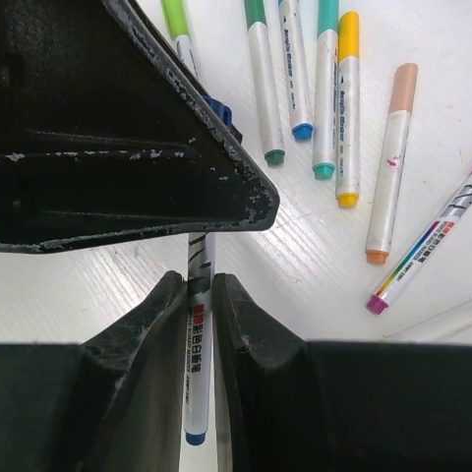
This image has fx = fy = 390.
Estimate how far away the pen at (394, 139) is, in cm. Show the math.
Physical size: about 12.3 cm
Edge pixels: (375, 262), (407, 63)
Apparent size = sqrt((407 - 375)^2 + (262 - 63)^2) = 202 px
Depth = focal length * physical size / apparent size = 390 * 12.3 / 202 = 23.7 cm
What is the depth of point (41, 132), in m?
0.09
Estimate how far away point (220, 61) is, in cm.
25.8
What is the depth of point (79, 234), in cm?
9.9
